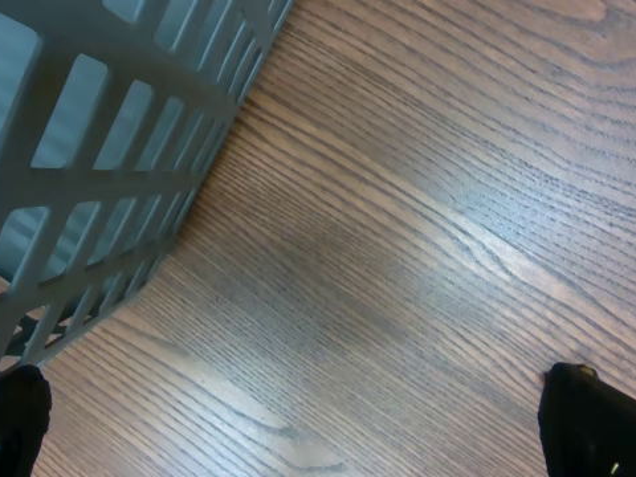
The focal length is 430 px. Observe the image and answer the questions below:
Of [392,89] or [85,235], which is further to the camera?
[392,89]

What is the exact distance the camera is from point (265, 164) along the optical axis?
0.828 feet

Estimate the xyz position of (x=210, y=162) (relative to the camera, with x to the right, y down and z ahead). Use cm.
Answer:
(-5.9, -4.1, 22.9)

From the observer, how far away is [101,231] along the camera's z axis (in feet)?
0.441

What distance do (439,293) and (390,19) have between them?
0.502 ft

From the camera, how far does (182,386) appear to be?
0.273 meters

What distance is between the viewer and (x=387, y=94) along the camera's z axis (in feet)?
0.790

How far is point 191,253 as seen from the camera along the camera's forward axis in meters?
0.263

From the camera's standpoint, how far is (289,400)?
0.870 feet

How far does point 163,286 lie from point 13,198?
18.9cm

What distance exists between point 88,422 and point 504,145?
1.039 feet

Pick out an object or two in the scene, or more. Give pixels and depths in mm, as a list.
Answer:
- grey basket (15, 172): 82 mm

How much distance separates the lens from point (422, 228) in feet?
0.807

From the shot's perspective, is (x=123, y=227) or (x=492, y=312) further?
(x=492, y=312)

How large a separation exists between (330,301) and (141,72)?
0.177m

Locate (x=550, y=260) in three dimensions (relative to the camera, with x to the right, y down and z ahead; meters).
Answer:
(0.123, 0.012, 0.240)

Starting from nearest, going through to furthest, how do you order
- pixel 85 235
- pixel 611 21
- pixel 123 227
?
1. pixel 85 235
2. pixel 123 227
3. pixel 611 21

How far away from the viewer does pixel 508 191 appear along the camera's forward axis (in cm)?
23.9
